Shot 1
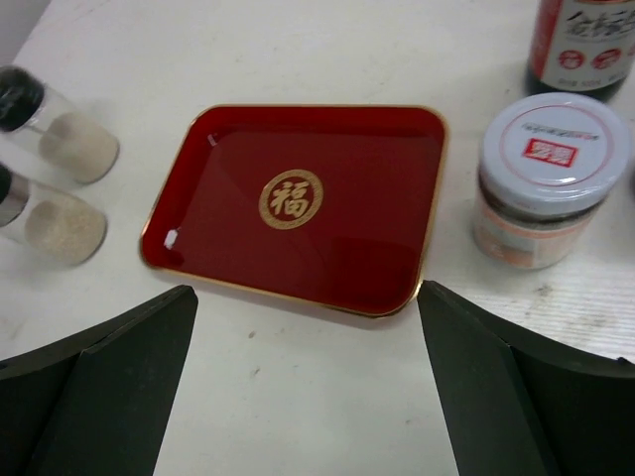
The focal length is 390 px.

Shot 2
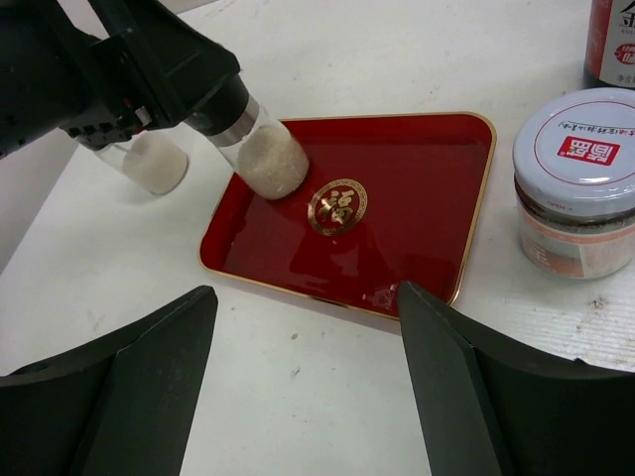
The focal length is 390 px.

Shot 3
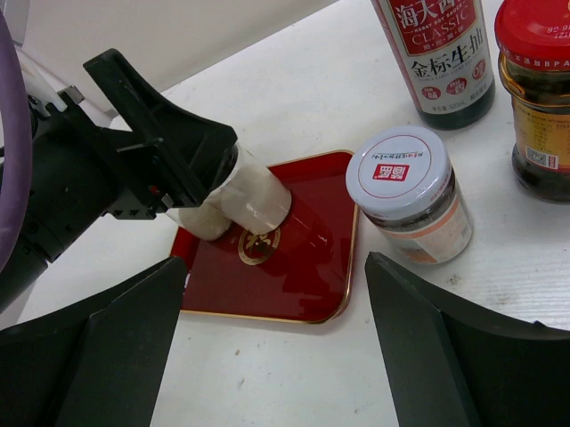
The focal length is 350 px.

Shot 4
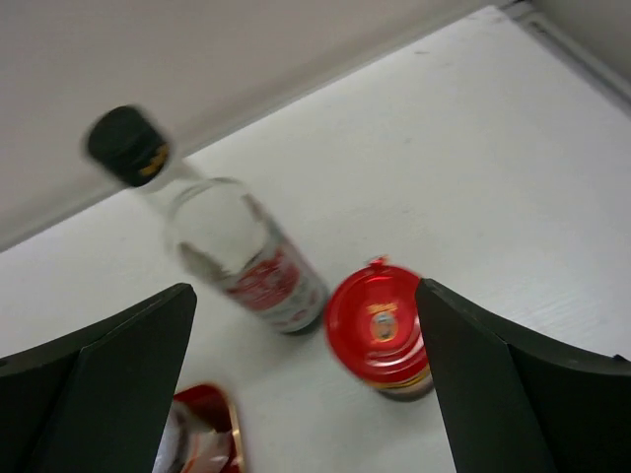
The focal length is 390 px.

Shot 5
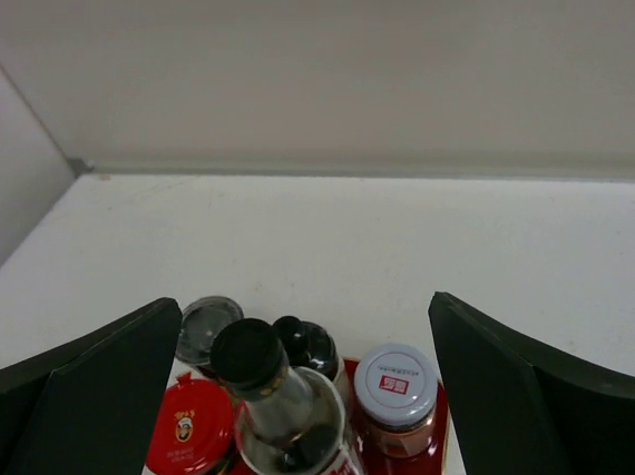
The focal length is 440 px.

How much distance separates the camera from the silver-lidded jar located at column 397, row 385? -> Somewhere near 0.319 metres.
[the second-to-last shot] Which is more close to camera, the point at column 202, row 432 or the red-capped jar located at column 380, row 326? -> Closer: the red-capped jar located at column 380, row 326
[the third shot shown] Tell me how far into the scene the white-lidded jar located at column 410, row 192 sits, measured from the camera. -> About 0.194 metres from the camera.
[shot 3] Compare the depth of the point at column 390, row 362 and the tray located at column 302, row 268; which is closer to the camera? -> The point at column 390, row 362 is closest.
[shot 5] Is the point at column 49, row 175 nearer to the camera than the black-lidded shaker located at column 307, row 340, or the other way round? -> It looks like the black-lidded shaker located at column 307, row 340 is nearer.
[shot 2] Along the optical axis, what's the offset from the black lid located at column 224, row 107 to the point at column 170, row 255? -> By about 0.134 metres.
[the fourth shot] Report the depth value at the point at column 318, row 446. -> The depth is 0.314 metres.
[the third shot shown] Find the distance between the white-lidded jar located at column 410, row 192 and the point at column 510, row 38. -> About 0.084 metres, straight-line.
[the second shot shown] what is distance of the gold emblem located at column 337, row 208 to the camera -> Looks like 0.333 metres.
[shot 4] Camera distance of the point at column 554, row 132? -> Roughly 0.383 metres.
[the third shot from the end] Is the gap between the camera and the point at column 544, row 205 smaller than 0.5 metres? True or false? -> True.
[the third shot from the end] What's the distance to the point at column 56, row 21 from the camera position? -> 0.658 metres from the camera.
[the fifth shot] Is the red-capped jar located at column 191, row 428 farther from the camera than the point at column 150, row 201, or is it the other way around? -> The point at column 150, row 201 lies farther out.
